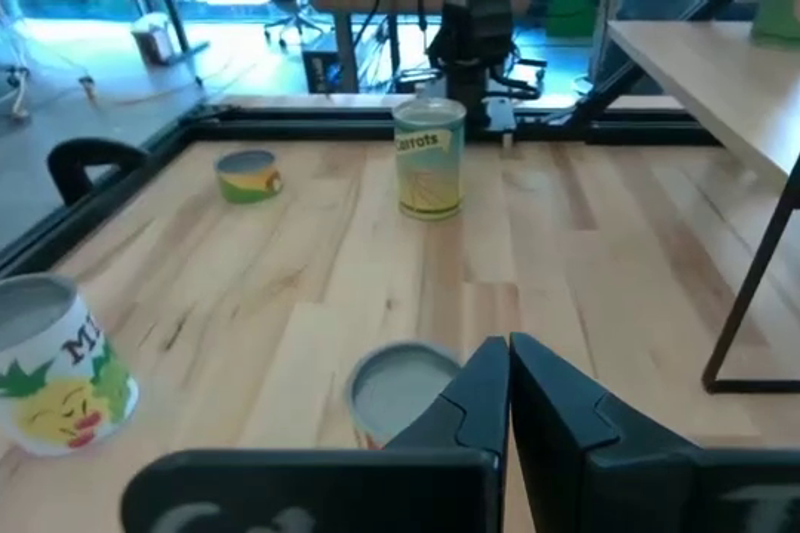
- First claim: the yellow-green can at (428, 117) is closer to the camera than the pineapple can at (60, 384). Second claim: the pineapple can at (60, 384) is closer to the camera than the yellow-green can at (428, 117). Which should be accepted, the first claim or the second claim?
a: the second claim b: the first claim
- a: the second claim
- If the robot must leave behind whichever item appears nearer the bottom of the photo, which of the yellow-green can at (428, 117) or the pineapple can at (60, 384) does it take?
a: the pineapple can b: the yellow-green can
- b: the yellow-green can
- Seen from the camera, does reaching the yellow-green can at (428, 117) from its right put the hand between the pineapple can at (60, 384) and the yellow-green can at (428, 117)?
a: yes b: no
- b: no
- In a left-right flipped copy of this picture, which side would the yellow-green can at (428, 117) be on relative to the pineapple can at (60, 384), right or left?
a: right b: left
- b: left
